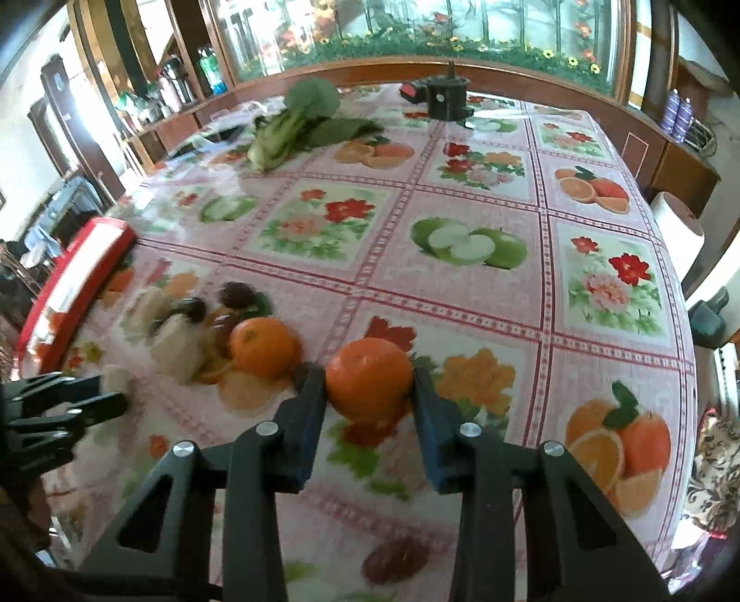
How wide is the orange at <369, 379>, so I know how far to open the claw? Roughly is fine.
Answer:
approximately 3 cm
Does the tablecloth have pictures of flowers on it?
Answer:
Yes, the tablecloth has pictures of flowers on it.
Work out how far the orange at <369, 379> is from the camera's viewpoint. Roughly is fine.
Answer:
approximately 10 cm
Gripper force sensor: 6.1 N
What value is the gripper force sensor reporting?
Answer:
6.1 N
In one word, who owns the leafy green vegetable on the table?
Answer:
Unknown
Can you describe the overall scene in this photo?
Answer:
A gripper is working above a table covered with a pinkish cloth patterned with flowers and fruit. Several items of produce rest on the cloth, including a leafy green vegetable toward the far end. Behind the table is a curved wooden ledge with a glass panel decorated with plants and flowers.
